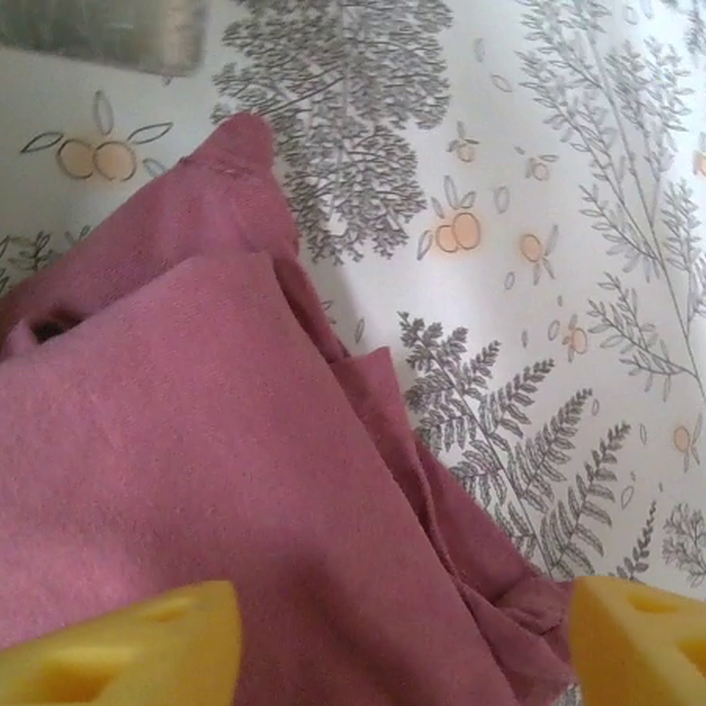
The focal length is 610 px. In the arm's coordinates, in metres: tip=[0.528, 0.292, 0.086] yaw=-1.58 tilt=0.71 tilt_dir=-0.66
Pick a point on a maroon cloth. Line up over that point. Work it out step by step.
Maroon cloth: pixel (196, 434)
Going straight down, the gripper lands at: (354, 583)
Gap right in the picture ≈ -0.028 m
Gap up in the picture ≈ 0.027 m
Picture right, in the arm's axes = (cos(yaw), sin(yaw)) = (cos(-1.58), sin(-1.58)) = (-0.009, -1.000)
Picture up, in the arm's axes = (-sin(yaw), cos(yaw)) = (1.000, -0.009)
Move = gap right × picture right + gap up × picture up = -0.028 × (-0.009, -1.000) + 0.027 × (1.000, -0.009) = (0.027, 0.028) m
Target = tip + move = (0.528, 0.292) + (0.027, 0.028) = (0.555, 0.320) m
Length of the move = √(0.027² + 0.028²) = 0.039 m
Lined up to begin with (within 0.02 m)? 0.039 ≥ 0.02, so no
